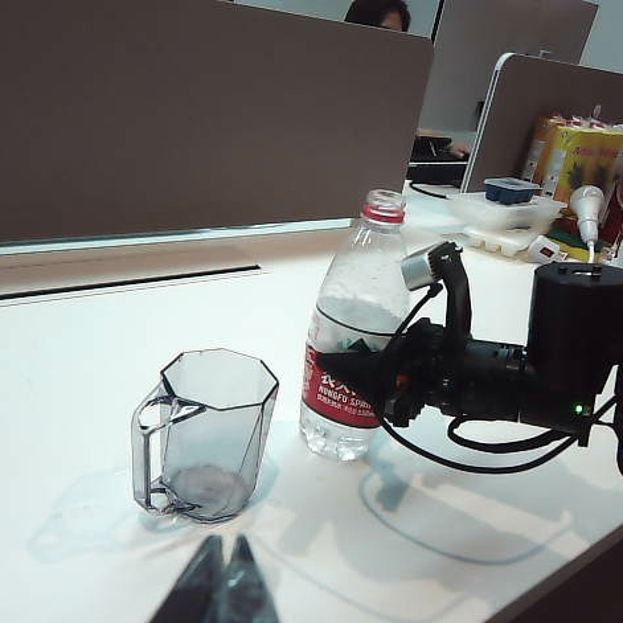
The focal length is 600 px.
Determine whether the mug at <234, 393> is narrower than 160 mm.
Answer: yes
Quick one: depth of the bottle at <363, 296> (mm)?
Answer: about 460 mm
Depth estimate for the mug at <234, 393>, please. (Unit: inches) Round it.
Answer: about 18 in
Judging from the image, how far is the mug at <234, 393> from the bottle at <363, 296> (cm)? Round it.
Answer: about 12 cm
